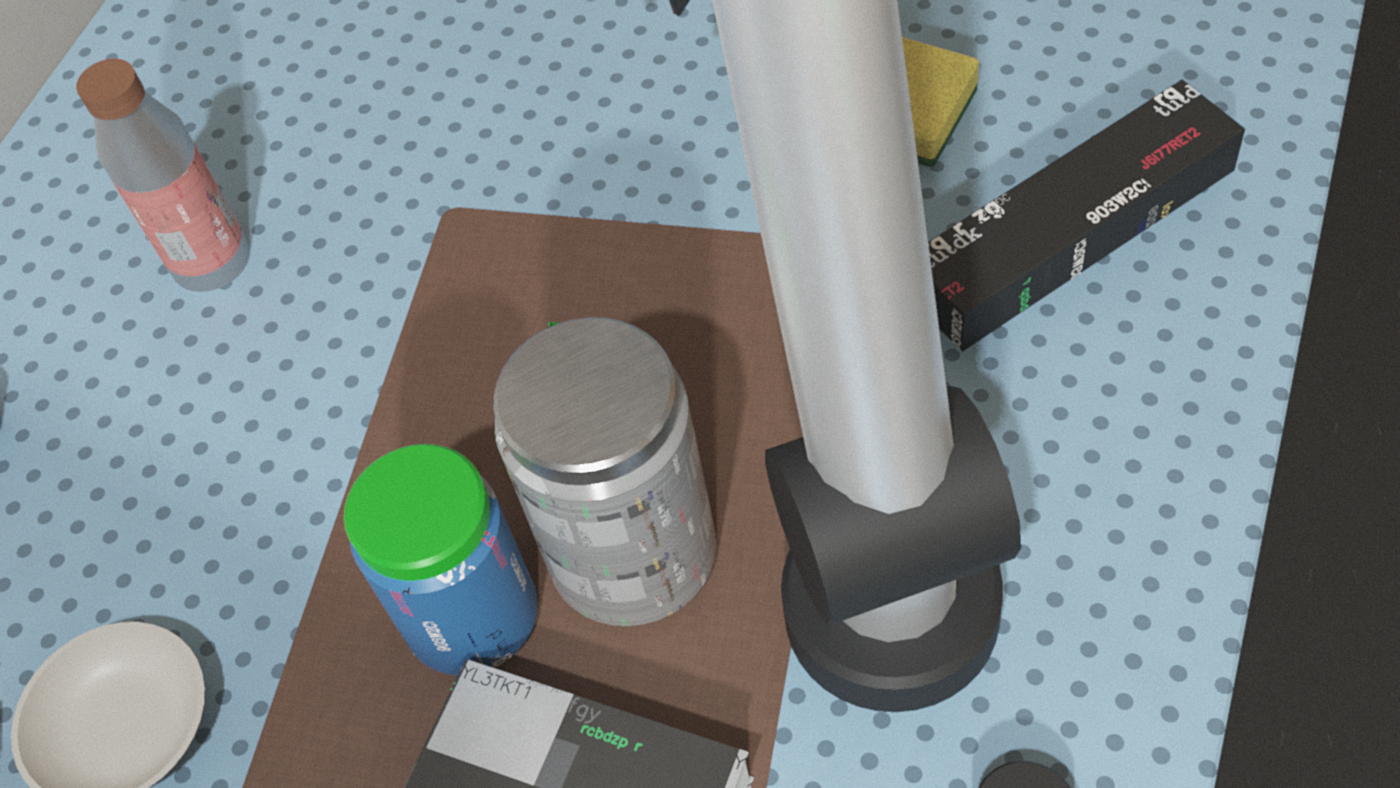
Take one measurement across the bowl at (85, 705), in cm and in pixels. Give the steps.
Physical size ≈ 8.9 cm
Edges: (17, 705), (203, 705)
Size in pixels = 203 - 17 = 186 px
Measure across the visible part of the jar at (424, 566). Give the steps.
Physical size ≈ 6.3 cm
Edges: (373, 589), (509, 530)
Size in pixels = √((509 - 373)² + (589 - 530)²) = 148 px
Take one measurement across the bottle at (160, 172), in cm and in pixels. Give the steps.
Physical size ≈ 4.6 cm
Edges: (122, 197), (197, 150)
Size in pixels = √((197 - 122)² + (197 - 150)²) = 89 px
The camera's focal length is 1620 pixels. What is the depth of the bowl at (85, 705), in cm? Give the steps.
Depth = focal length · physical size / size in pixels = 1620 · 8.9 / 186 = 77.5 cm
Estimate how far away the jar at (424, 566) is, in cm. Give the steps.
Depth = focal length · physical size / size in pixels = 1620 · 6.3 / 148 = 69.0 cm
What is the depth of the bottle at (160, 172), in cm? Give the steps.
Depth = focal length · physical size / size in pixels = 1620 · 4.6 / 89 = 83.7 cm
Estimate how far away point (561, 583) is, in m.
0.759
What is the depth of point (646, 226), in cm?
91.0
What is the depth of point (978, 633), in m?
0.719
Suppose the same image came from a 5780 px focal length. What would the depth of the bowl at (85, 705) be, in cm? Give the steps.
Depth = focal length · physical size / size in pixels = 5780 · 8.9 / 186 = 276.6 cm
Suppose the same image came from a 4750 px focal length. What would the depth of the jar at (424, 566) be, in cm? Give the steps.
Depth = focal length · physical size / size in pixels = 4750 · 6.3 / 148 = 202.2 cm
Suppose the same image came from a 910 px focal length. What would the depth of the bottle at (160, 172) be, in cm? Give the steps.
Depth = focal length · physical size / size in pixels = 910 · 4.6 / 89 = 47.0 cm
